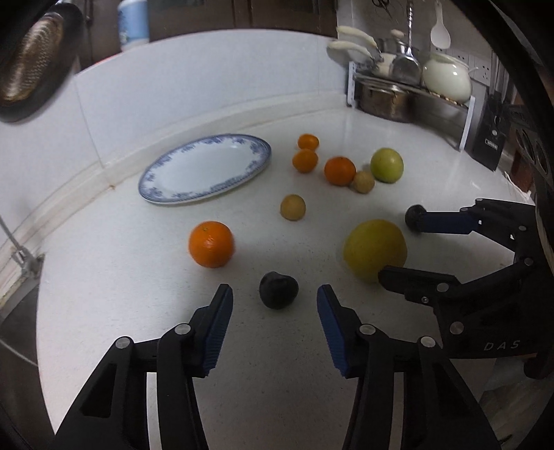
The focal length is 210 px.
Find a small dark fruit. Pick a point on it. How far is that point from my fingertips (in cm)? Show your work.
Where the fingertips would meet: at (274, 290), depth ≈ 13.1 cm
Small dark fruit: at (277, 289), depth ≈ 14.0 cm
Ahead = object depth − fingertip depth = 14.0 − 13.1 = 0.9 cm
Right of the fingertips ≈ 0.2 cm
Down from the fingertips ≈ 0.2 cm
Straight-line distance = √(ahead² + right² + down²) = √(0.9² + 0.2² + 0.2²) = 0.9 cm
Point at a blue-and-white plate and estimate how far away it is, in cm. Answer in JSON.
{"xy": [204, 168], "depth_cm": 31.0}
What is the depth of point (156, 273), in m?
0.180
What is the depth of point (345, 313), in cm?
8.6
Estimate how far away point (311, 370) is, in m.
0.119
